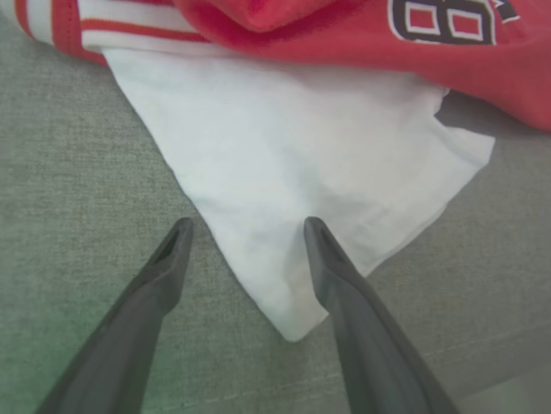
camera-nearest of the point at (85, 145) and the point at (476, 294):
the point at (85, 145)
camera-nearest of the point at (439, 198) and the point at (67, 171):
the point at (67, 171)
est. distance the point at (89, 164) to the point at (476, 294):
7.6 inches
